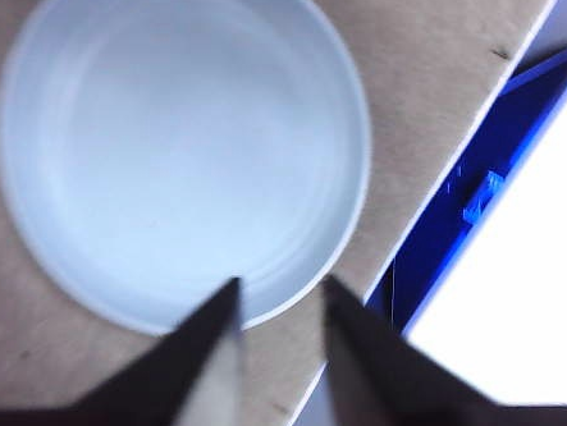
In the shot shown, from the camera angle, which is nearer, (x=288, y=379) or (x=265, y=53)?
(x=265, y=53)

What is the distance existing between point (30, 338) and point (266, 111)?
202mm

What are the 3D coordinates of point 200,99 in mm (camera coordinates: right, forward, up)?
(-44, 304, 60)

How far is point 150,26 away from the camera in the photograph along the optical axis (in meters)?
0.30

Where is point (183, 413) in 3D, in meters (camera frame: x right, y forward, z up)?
(-0.014, 0.084, -0.028)

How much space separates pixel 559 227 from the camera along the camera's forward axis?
28.4 centimetres

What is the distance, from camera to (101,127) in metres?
0.32

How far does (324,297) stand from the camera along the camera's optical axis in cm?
12.6

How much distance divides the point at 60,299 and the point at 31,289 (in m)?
0.02

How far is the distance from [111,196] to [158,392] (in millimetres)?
255

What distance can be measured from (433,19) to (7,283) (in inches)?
11.27

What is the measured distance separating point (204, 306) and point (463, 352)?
0.22m

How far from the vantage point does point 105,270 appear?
326 mm

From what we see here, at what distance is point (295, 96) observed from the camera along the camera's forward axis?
0.955 feet

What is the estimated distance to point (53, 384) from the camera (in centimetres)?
35.7

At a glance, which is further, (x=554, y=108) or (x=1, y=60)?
(x=1, y=60)

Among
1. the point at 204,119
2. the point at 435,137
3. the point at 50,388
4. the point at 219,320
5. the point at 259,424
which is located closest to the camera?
the point at 219,320

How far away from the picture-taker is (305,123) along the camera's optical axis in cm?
29.2

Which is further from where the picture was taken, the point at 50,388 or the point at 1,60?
the point at 50,388

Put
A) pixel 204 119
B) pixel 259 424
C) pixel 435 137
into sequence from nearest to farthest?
1. pixel 435 137
2. pixel 204 119
3. pixel 259 424

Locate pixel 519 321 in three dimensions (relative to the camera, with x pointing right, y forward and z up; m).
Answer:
(0.117, 0.294, -0.054)

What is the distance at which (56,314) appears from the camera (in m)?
0.35

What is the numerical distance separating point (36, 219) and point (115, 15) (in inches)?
4.69
